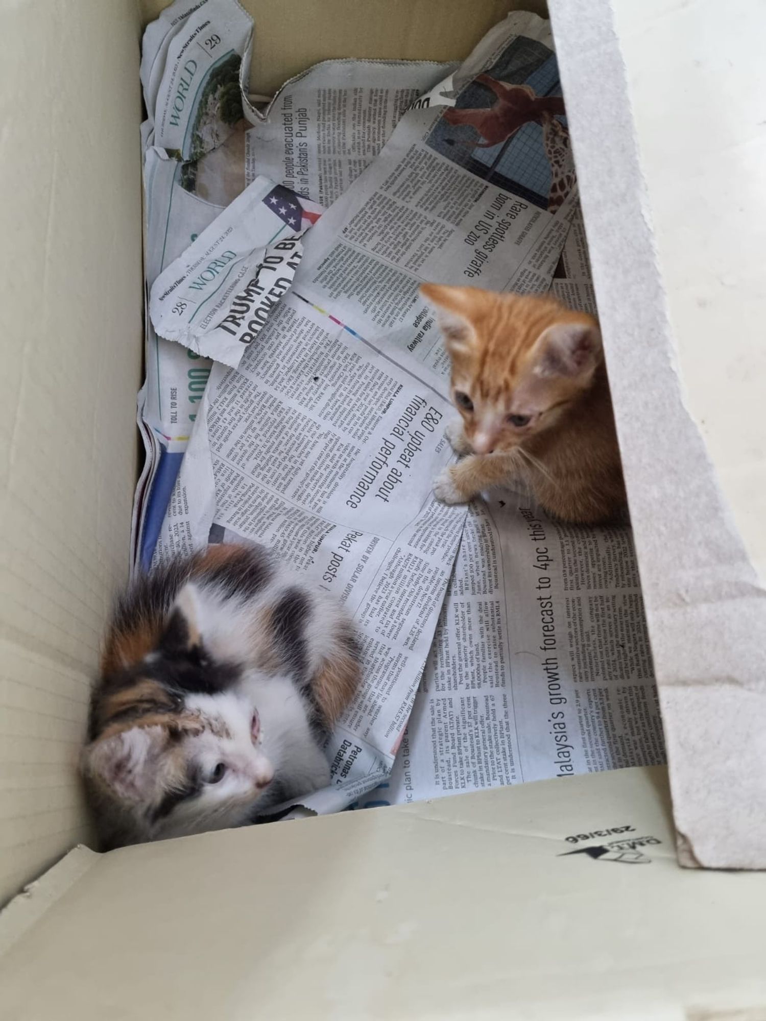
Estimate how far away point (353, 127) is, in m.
0.534
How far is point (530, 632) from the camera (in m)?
0.445
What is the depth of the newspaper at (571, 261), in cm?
51.7
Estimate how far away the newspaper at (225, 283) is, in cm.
49.1
